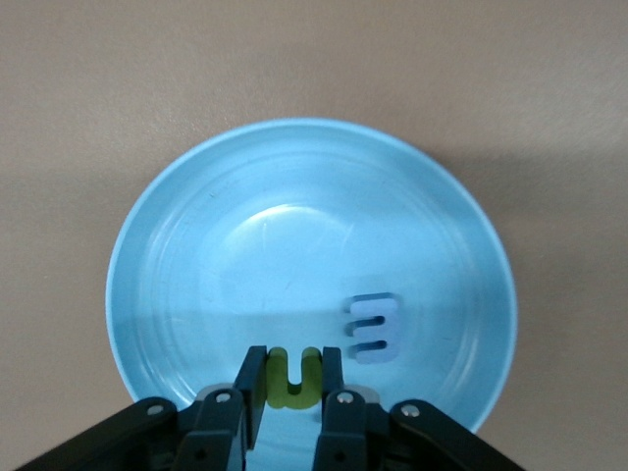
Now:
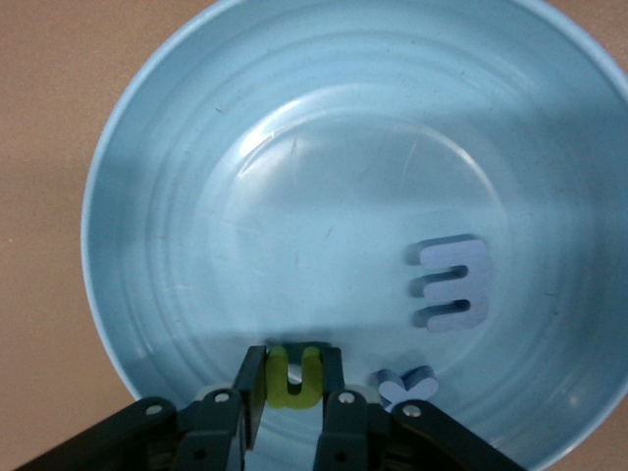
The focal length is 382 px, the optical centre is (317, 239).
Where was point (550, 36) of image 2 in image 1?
[432, 172]
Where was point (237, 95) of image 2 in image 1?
[226, 187]
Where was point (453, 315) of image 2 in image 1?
[375, 351]
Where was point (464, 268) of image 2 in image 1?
[382, 318]
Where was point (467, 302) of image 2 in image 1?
[385, 342]
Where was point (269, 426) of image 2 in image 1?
hidden
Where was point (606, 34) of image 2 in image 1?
[482, 162]
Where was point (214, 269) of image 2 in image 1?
[201, 307]
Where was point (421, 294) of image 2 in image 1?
[352, 335]
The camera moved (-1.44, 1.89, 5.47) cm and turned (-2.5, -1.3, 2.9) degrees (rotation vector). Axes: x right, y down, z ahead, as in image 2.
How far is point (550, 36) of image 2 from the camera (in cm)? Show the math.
In image 1: (432, 172)
Lens distortion: small
Corrected for the turn = (432, 172) rotated by (2.5, 1.3, -2.9) degrees = (439, 148)
Shift in y = 148 - 36 = 112 px
Pixels from centre = 148 - 239 = -91 px
Depth = (focal length * move down - pixels from centre * move ahead) / shift = (382 * 1.89 - (-91) * 5.47) / 112 = (721.98 - (-497.77)) / 112 = 1219.75 / 112 = 10.9 cm
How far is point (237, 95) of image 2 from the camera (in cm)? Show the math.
In image 1: (226, 187)
Lens distortion: small
Corrected for the turn = (226, 187) rotated by (2.5, 1.3, -2.9) degrees = (232, 175)
Shift in y = 175 - 95 = 80 px
Pixels from centre = 175 - 239 = -64 px
Depth = (focal length * move down - pixels from centre * move ahead) / shift = (382 * 1.89 - (-64) * 5.47) / 80 = (721.98 - (-350.08)) / 80 = 1072.06 / 80 = 13.4 cm
